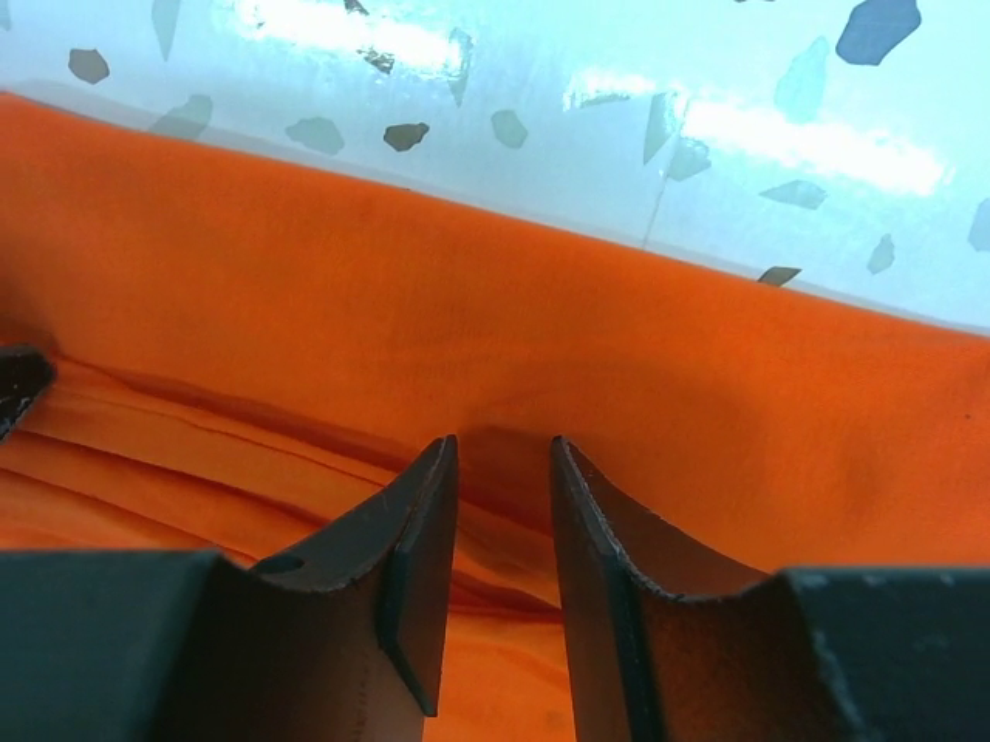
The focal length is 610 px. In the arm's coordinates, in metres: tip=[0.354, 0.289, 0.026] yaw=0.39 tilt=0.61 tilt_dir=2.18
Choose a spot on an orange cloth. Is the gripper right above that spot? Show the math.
Orange cloth: at (266, 328)
Spot straight below the gripper: (505, 444)
Error right in the picture ≈ -0.061 m
Error up in the picture ≈ 0.028 m
Picture right, in the arm's axes = (cos(yaw), sin(yaw)) = (cos(0.39), sin(0.39)) = (0.925, 0.380)
Picture up, in the arm's axes = (-sin(yaw), cos(yaw)) = (-0.380, 0.925)
Move = error right · picture right + error up · picture up = -0.061 · (0.925, 0.380) + 0.028 · (-0.380, 0.925) = (-0.067, 0.003) m
Goal = tip + move = (0.354, 0.289) + (-0.067, 0.003) = (0.287, 0.292) m
Distance to move = √((-0.067)² + 0.003²) = 0.067 m
Lined up (within 0.02 m)? 0.067 ≥ 0.02, so no
